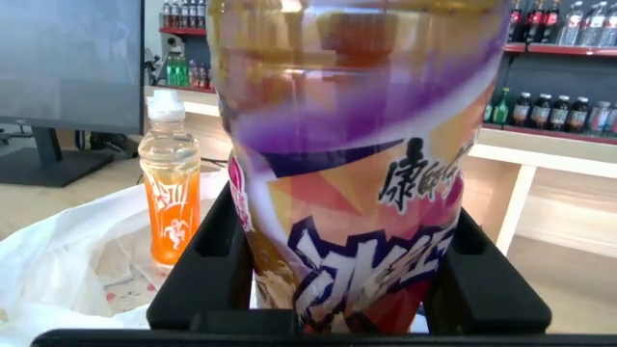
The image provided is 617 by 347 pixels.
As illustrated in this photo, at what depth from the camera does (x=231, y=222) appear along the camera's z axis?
96 millimetres

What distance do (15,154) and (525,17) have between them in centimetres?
202.7

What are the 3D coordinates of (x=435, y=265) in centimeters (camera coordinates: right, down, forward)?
(3.2, 2.3, 8.0)

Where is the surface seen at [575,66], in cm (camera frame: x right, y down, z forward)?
(138.4, -55.6, 163.9)

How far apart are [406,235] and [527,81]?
6.995 feet

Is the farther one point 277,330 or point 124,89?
point 124,89

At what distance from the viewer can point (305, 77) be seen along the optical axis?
0.175ft

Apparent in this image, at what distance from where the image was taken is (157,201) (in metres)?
0.375

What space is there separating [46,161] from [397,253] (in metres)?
0.884

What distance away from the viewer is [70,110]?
2.108 ft

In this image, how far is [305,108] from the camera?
0.056 metres

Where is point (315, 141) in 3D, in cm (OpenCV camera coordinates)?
(0.2, -0.6, 5.8)

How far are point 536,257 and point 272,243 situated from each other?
0.570 metres

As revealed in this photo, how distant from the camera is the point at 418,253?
7.4 cm

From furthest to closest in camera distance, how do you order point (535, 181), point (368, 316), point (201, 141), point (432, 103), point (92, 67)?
point (201, 141)
point (92, 67)
point (535, 181)
point (368, 316)
point (432, 103)

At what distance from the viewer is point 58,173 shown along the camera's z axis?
2.182 ft

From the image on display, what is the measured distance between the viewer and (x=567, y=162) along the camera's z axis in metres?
0.416

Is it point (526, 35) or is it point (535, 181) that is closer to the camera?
point (535, 181)

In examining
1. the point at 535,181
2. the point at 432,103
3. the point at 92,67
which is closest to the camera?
the point at 432,103

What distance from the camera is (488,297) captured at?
2.70 inches

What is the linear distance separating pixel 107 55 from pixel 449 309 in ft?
2.438

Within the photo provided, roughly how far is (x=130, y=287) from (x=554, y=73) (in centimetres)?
212.0

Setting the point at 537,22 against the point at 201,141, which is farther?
the point at 537,22
